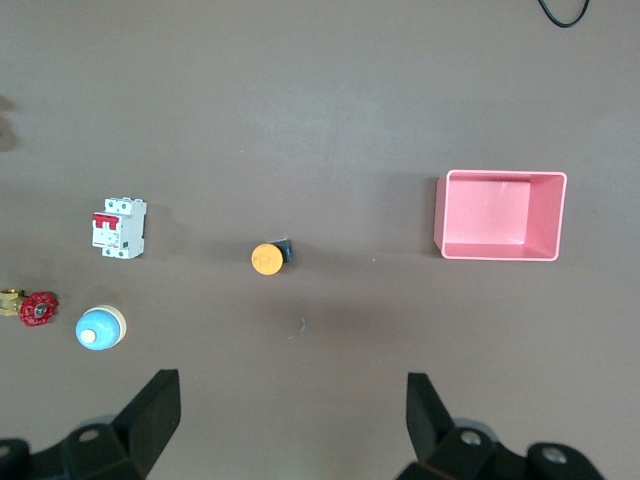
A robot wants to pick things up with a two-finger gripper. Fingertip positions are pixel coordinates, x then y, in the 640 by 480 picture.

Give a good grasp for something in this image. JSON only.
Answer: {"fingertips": [[88, 231], [148, 224]]}

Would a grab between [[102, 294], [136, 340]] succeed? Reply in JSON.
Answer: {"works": false, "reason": "slips"}

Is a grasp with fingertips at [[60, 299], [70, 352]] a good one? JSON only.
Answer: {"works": false, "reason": "misses"}

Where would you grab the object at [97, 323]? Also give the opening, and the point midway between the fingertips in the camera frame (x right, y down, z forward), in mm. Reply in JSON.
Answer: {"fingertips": [[87, 303], [121, 348]], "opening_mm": 82, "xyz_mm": [-324, 125, 570]}

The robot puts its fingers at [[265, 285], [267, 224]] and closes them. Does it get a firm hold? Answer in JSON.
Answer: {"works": true}

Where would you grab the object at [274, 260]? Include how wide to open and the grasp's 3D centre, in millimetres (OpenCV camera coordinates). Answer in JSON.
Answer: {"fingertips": [[252, 240], [288, 269]], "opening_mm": 59, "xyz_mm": [-68, 18, 506]}

